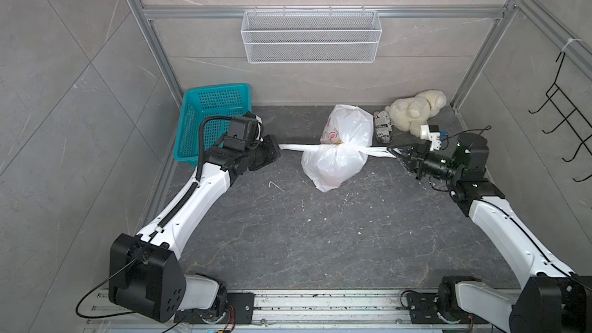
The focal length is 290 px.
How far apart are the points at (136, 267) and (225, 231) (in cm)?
44.5
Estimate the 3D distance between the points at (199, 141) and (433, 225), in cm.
74.7
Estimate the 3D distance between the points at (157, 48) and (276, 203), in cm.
68.8
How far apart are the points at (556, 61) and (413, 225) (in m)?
0.593
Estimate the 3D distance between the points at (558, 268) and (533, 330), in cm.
9.8
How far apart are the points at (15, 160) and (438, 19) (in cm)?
117.9
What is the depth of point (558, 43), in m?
0.741
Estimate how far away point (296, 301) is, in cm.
77.3
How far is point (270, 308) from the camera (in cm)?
76.5
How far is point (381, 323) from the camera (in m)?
0.742
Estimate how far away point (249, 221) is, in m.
0.909
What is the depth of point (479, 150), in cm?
60.1
